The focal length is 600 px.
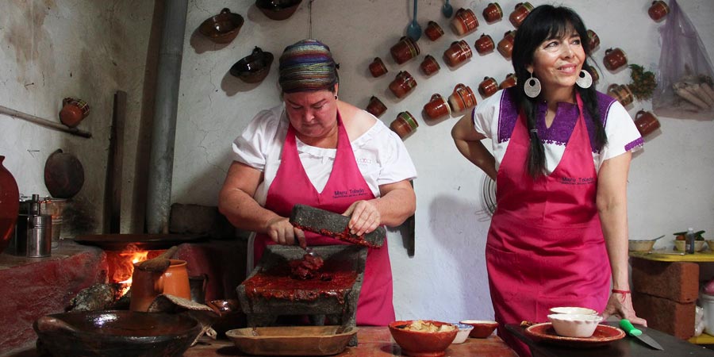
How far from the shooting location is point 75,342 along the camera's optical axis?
4.47 ft

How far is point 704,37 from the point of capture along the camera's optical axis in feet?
13.8

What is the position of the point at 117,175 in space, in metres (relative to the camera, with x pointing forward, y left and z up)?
(3.83, 1.54, 0.02)

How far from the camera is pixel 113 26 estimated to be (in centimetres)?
386

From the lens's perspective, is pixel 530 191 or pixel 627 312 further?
pixel 530 191

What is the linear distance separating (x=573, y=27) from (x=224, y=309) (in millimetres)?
1794

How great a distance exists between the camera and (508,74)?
406cm

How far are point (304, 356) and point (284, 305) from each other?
0.74ft

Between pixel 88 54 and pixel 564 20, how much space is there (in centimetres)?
270

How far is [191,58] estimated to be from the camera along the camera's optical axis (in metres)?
4.07

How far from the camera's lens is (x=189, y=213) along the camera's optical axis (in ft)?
12.6

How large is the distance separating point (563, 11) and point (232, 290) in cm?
235

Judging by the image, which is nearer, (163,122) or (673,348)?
(673,348)

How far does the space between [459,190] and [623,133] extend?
1.72 metres

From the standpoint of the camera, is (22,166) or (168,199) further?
(168,199)

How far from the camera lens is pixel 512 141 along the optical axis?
2.62 metres

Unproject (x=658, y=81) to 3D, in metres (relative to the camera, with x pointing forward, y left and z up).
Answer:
(4.06, -2.05, 0.66)

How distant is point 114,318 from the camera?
164 cm

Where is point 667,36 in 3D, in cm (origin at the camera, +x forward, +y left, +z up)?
(409, -214, 97)

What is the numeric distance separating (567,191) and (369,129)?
909 mm

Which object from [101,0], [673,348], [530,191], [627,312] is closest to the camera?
[673,348]

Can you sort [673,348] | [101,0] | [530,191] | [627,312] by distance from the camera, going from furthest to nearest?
[101,0] → [530,191] → [627,312] → [673,348]

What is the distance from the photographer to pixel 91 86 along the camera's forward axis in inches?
142
